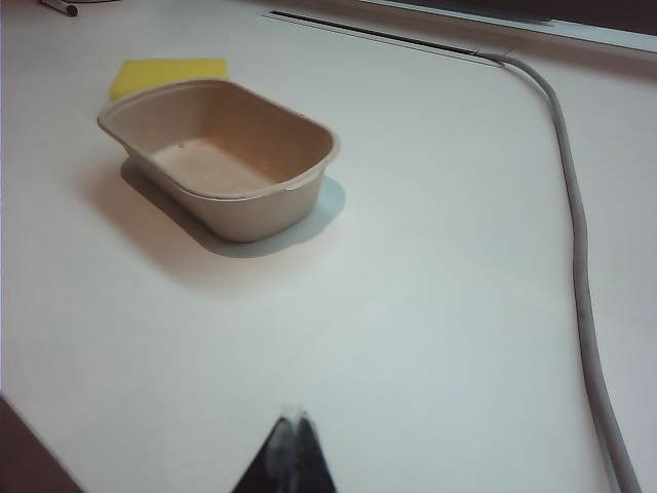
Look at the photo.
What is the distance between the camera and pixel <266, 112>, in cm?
About 36.4 cm.
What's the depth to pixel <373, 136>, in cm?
I'd estimate 41.9 cm.
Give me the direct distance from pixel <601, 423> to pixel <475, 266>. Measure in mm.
My estimate is 108 mm.
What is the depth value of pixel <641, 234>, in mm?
I'd estimate 308 mm.
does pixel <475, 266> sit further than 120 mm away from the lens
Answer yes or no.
Yes
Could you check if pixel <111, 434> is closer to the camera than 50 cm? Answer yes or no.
Yes
